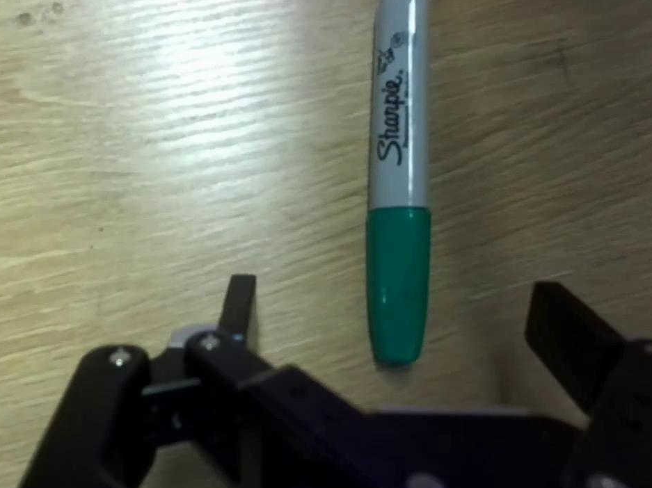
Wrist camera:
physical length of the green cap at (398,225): 5 centimetres
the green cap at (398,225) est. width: 2 centimetres
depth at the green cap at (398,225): 17 centimetres
